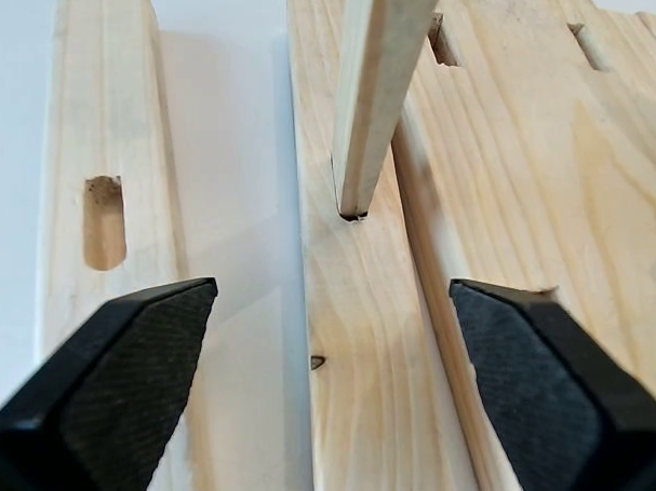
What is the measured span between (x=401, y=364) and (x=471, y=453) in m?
0.042

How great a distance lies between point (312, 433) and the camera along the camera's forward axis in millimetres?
85

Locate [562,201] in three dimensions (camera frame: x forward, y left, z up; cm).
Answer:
(12.4, -8.8, 1.6)

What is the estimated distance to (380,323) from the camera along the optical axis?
0.324 feet

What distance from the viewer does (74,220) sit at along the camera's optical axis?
0.103m

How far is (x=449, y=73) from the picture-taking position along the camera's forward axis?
0.150m

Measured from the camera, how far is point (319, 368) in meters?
0.091

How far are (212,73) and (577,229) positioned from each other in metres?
0.171

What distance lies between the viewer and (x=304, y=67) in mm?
141

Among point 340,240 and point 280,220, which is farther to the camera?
point 280,220

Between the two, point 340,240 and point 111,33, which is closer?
point 340,240

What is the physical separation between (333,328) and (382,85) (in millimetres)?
64

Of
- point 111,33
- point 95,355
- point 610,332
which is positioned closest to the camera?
point 95,355

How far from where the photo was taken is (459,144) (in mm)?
131

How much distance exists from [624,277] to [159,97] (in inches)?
7.20

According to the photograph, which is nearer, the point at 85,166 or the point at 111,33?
the point at 85,166

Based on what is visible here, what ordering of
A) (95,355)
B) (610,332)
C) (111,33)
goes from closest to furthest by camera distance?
1. (95,355)
2. (610,332)
3. (111,33)

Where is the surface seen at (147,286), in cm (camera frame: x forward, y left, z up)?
(9.8, 5.4, -1.2)

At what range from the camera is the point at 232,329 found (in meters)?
0.114

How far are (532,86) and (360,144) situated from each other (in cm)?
12.1

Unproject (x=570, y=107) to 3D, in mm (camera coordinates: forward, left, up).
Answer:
(148, -107, 61)

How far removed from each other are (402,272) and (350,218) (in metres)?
0.025

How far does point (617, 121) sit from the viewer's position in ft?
0.487
